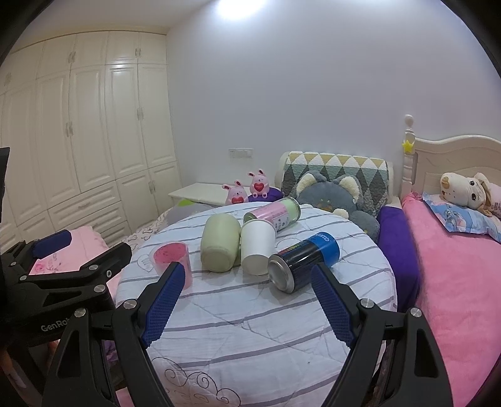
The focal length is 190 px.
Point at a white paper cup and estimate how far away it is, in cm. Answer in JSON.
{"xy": [258, 246], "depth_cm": 32.2}
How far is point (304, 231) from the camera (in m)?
0.449
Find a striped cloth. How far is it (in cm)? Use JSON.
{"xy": [250, 329], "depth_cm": 22.4}
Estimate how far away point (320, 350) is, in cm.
17.7
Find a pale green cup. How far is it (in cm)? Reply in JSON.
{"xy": [220, 243], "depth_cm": 33.3}
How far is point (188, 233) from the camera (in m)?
0.492
